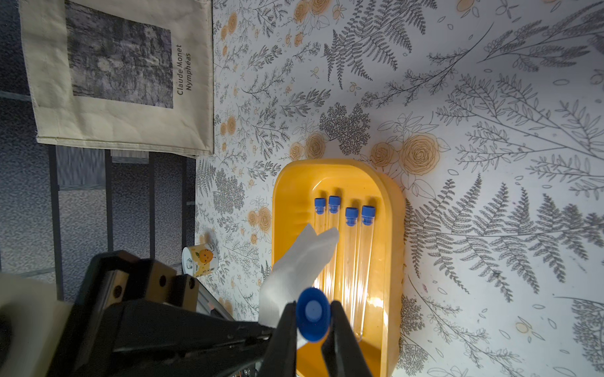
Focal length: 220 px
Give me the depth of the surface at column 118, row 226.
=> 61.8 centimeters
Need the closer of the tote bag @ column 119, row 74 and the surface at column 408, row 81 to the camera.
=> The surface at column 408, row 81
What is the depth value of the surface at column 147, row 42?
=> 49.5 centimeters
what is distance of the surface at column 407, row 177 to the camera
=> 23.6 centimeters
